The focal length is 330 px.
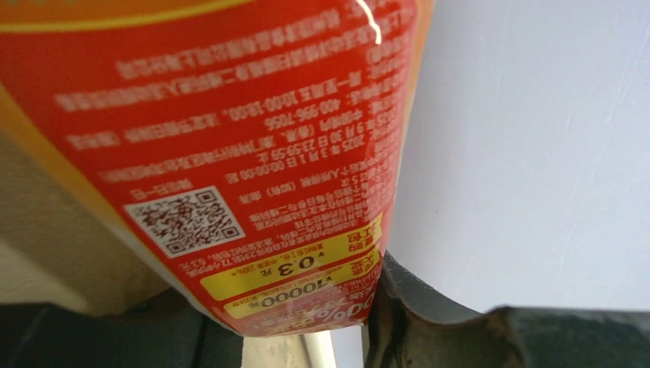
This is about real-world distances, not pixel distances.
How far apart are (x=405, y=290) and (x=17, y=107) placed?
83mm

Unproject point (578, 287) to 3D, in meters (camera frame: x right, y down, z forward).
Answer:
(0.226, 0.093, 0.296)

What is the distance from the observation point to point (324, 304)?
9.3cm

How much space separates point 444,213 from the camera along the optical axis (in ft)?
0.842

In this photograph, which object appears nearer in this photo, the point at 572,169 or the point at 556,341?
the point at 556,341

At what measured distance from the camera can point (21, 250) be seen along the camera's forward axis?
63 mm

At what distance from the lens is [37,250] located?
6.6 centimetres

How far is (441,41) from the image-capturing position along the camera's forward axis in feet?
0.619

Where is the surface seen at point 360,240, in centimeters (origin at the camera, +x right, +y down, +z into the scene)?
(0.7, 1.3, 7.8)

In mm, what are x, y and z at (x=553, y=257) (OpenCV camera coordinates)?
(190, 61, 278)

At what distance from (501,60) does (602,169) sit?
0.115m

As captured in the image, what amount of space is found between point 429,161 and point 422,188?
0.078ft

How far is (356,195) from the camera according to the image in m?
0.067

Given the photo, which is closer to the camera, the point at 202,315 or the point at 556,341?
the point at 556,341

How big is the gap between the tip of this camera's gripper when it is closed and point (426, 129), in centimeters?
11.8

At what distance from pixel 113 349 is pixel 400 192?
0.220 m

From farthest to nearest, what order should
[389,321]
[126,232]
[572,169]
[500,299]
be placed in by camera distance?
[500,299] → [572,169] → [389,321] → [126,232]

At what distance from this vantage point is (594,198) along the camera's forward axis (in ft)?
0.796

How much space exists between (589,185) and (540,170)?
0.041 meters

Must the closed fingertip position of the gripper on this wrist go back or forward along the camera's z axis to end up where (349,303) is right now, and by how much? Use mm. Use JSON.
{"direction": "back", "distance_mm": 51}

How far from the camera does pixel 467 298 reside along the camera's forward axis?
1.020 feet

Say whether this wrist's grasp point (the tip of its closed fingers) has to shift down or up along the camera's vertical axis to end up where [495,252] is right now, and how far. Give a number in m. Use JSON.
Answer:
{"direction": "down", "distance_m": 0.032}

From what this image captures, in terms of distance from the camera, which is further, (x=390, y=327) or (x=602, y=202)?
(x=602, y=202)

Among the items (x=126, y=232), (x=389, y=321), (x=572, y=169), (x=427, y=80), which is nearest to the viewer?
(x=126, y=232)

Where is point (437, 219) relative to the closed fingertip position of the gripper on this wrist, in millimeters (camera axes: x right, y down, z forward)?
(92, 2, 112)

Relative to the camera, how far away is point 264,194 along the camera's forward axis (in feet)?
0.200
